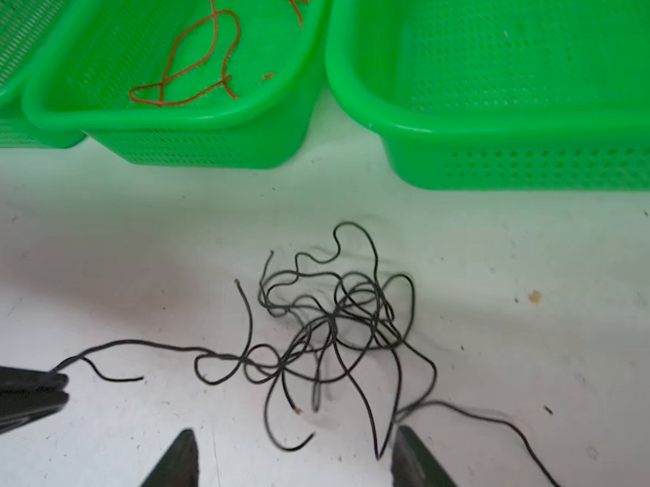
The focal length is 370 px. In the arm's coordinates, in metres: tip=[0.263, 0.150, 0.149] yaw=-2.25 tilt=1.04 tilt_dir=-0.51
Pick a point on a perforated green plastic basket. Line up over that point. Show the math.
Perforated green plastic basket: at (551, 50)
Going straight down, the gripper lands at: (354, 463)
Gap right in the image ≈ 0.184 m
Gap up in the image ≈ 0.261 m
Image right, in the arm's axes = (cos(yaw), sin(yaw)) = (cos(-2.25), sin(-2.25)) = (-0.628, -0.778)
Image up, in the arm's axes = (-sin(yaw), cos(yaw)) = (0.778, -0.628)
Move = gap right × image right + gap up × image up = 0.184 × (-0.628, -0.778) + 0.261 × (0.778, -0.628) = (0.088, -0.307) m
Goal = tip + move = (0.263, 0.150) + (0.088, -0.307) = (0.351, -0.157) m
Distance to move = √(0.088² + (-0.307)²) = 0.319 m
Lined up before the move (within 0.02 m)? 0.319 ≥ 0.02, so no
